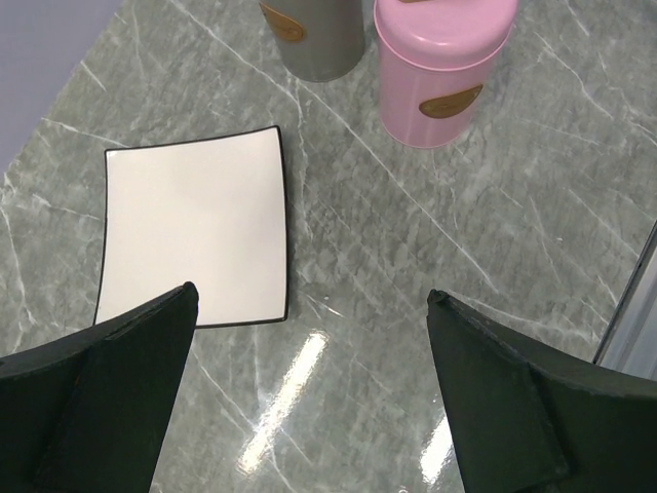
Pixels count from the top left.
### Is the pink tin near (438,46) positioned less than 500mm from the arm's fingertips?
Yes

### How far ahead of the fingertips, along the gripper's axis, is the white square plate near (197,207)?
9.4in

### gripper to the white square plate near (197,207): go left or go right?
Left

